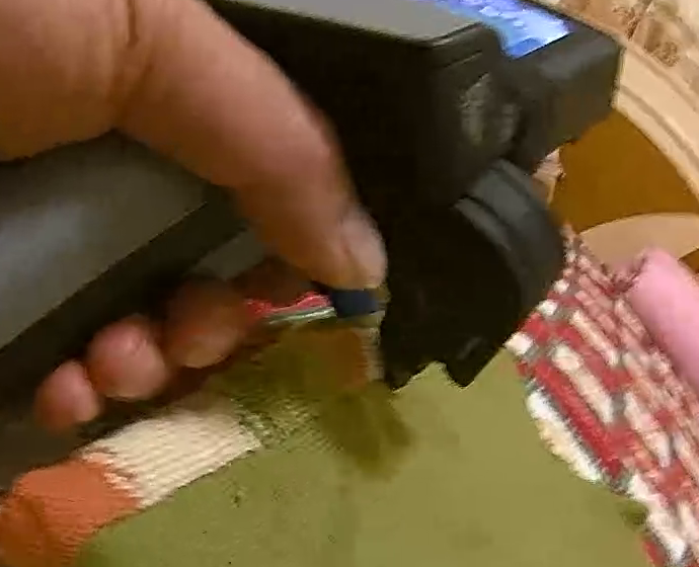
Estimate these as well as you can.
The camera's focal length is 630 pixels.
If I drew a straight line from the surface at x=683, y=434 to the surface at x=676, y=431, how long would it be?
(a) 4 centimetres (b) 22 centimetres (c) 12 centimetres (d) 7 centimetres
a

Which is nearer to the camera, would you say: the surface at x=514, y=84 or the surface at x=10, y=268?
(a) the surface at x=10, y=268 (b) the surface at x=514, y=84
a

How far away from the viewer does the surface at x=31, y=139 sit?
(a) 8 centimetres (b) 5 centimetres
a

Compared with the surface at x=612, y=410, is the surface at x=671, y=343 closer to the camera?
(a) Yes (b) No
b

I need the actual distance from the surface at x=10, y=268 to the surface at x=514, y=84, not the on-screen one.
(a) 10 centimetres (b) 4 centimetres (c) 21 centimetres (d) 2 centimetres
a

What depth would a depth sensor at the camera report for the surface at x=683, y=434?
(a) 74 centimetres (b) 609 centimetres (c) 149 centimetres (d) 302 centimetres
a

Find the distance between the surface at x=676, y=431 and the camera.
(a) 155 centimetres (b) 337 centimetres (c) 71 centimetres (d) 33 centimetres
c

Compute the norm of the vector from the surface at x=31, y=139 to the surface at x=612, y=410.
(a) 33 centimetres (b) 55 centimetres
b

